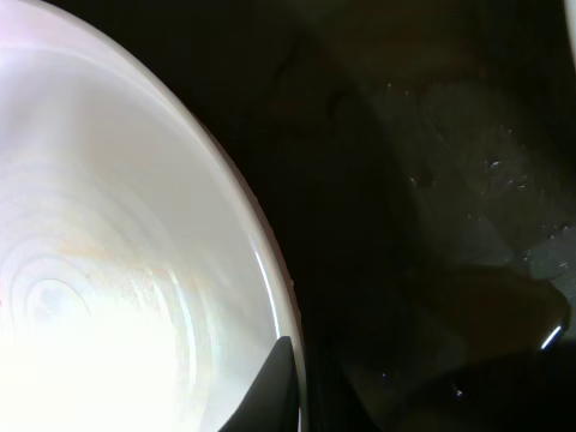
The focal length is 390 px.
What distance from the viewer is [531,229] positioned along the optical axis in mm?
78

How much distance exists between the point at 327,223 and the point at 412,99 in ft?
0.11

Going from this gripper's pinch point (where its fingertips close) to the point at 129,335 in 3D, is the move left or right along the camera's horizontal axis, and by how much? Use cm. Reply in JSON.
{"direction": "left", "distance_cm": 5.1}

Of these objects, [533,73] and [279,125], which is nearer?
[533,73]

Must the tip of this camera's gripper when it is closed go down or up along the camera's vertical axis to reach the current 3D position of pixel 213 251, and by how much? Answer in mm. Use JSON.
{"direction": "up", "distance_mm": 25}

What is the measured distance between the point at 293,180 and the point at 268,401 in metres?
0.05

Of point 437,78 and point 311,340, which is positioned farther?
point 311,340

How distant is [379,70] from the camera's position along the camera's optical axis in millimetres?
84

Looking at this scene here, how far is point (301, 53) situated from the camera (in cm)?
8.9

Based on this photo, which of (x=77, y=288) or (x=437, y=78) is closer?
(x=437, y=78)

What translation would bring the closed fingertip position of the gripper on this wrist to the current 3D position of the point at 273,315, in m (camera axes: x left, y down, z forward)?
(0.007, -0.010, 0.003)

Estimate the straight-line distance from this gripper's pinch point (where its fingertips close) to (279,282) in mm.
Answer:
19

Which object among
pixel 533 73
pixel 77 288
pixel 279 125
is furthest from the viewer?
pixel 77 288

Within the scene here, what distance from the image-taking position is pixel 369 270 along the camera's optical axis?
0.09 meters

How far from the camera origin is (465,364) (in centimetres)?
8.7

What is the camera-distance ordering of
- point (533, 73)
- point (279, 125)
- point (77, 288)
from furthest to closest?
1. point (77, 288)
2. point (279, 125)
3. point (533, 73)

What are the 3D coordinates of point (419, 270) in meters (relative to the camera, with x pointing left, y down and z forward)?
(-0.030, 0.012, 0.088)

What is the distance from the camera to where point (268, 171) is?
97mm

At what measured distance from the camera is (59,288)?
0.12 m

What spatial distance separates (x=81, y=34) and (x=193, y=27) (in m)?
0.03

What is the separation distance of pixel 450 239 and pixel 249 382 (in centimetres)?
6.5

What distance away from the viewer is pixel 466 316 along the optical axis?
85 mm

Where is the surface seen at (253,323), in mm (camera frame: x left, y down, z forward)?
(9, 28, 101)

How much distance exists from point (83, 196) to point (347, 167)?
7.7 cm

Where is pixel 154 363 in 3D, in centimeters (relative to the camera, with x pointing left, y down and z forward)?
(3.9, 4.3, 11.6)

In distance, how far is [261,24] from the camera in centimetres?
9.2
